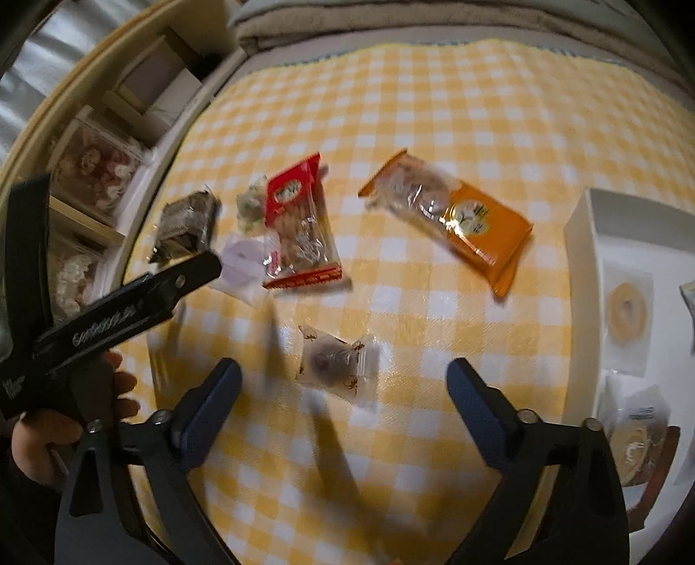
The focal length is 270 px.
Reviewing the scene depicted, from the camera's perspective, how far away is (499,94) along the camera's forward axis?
0.183m

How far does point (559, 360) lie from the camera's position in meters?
0.118

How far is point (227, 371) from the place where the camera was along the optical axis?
9.2 centimetres

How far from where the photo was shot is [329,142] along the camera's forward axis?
0.238m

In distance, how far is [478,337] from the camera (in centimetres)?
14.4

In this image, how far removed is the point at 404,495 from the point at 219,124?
0.461 m

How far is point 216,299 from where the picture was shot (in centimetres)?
21.9

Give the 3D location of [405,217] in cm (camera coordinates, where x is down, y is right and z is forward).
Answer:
(-4.8, 4.5, 18.4)

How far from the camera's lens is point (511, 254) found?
0.440 ft

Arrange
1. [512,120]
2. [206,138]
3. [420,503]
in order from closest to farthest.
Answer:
[420,503] < [512,120] < [206,138]

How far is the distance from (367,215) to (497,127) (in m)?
0.149

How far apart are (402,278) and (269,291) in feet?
0.331

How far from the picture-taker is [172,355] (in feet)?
0.712

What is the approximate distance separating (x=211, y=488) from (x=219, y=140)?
40.2cm

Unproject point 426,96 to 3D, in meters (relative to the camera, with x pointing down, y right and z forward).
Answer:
(-0.193, 0.086, 0.217)

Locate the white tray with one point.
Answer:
[582, 235]

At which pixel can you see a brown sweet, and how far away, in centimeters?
[332,359], 15.5 centimeters

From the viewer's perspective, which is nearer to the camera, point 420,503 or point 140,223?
point 420,503

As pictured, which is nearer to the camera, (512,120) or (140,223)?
(512,120)
